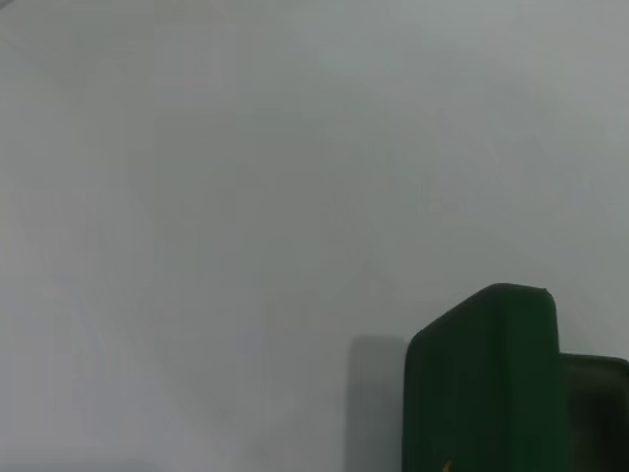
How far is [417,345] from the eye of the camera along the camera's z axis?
0.788 ft

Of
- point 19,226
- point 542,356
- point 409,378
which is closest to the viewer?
point 542,356

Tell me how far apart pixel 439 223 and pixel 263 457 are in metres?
0.107

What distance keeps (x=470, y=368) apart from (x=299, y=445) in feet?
0.252

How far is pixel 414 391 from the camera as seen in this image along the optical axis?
236 mm

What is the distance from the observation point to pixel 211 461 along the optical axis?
0.253 meters

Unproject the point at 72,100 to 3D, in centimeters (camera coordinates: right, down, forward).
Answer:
(-9.4, -5.2, 30.7)

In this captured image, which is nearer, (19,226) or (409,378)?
(409,378)

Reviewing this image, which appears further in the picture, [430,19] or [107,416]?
[430,19]

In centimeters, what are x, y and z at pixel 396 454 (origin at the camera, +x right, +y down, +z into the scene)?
(2.7, 7.2, 25.7)

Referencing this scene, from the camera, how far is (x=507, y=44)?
327 millimetres

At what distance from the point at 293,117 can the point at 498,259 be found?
9.5cm

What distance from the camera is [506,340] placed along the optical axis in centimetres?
19.4

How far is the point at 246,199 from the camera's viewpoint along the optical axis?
293mm

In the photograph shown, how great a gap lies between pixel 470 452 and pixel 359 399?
0.233 ft

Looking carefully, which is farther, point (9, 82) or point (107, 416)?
point (9, 82)

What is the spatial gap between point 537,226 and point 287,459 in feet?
0.414

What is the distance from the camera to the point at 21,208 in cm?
28.7

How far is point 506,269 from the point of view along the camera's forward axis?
287mm

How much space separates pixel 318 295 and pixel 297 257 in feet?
0.053

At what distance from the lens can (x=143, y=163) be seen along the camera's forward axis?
11.70 inches

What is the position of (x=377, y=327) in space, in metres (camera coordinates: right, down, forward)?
(0.022, 0.032, 0.274)

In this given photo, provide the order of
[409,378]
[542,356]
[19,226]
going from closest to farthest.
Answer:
[542,356] → [409,378] → [19,226]
